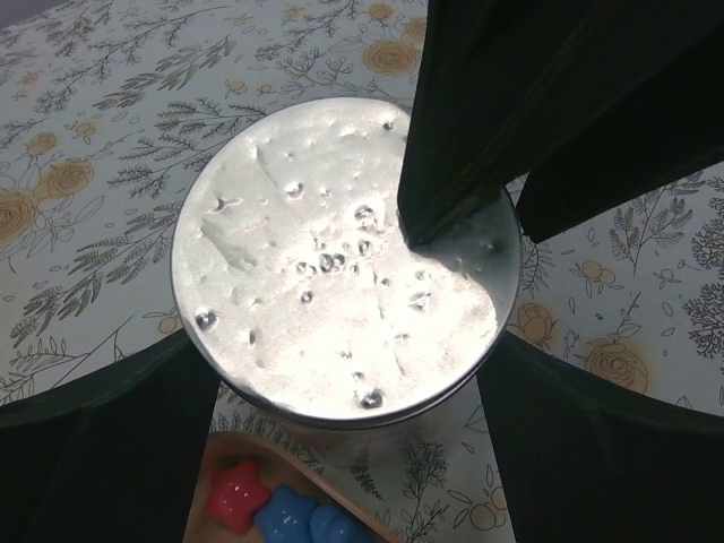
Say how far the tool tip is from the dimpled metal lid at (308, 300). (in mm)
54mm

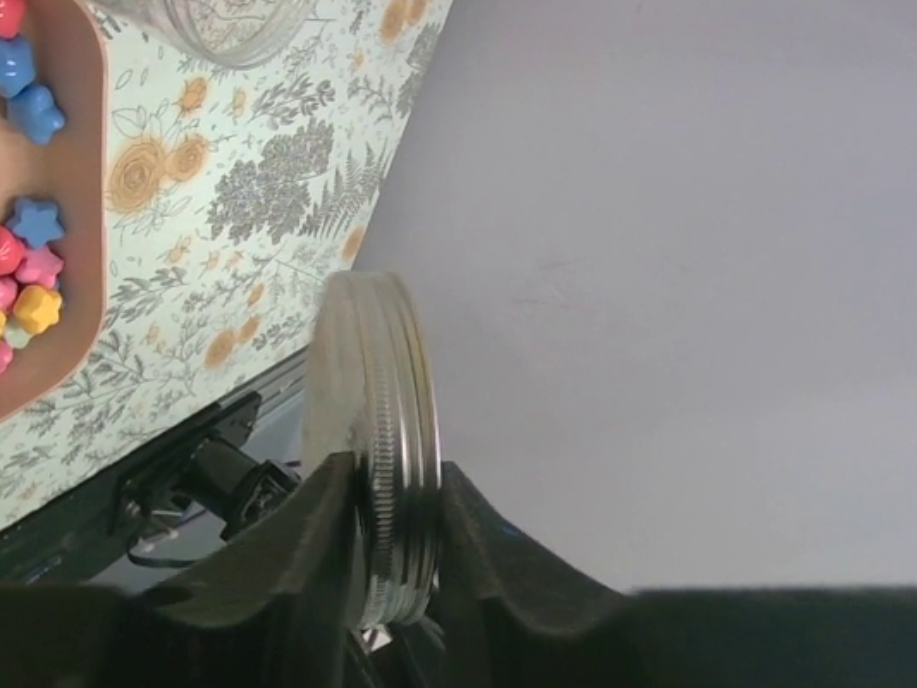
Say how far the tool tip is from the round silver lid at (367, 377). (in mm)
28mm

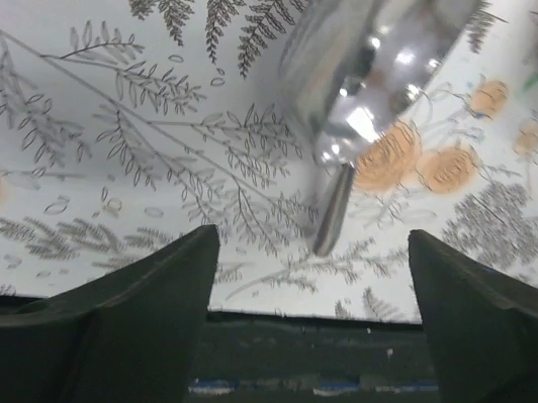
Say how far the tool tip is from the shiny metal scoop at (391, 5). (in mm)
84mm

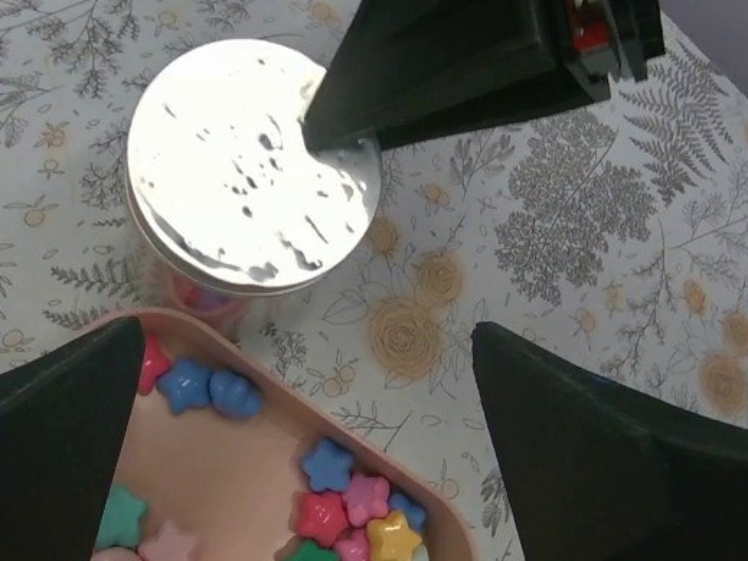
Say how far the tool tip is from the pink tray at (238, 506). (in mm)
127mm

